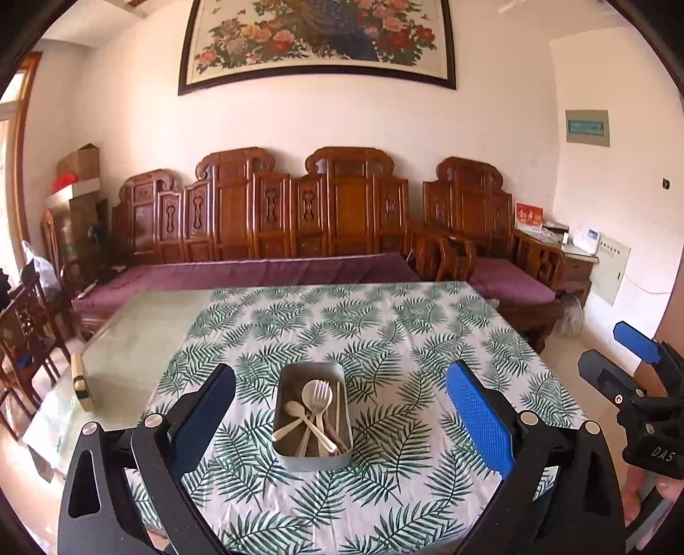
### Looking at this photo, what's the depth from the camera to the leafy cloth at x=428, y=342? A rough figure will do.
0.64 m

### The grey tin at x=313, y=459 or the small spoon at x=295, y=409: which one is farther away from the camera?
The small spoon

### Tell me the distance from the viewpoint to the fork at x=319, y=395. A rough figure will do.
0.45 m

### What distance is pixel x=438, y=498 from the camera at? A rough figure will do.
0.29 m

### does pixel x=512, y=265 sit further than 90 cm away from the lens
Yes

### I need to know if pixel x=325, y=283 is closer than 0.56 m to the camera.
No

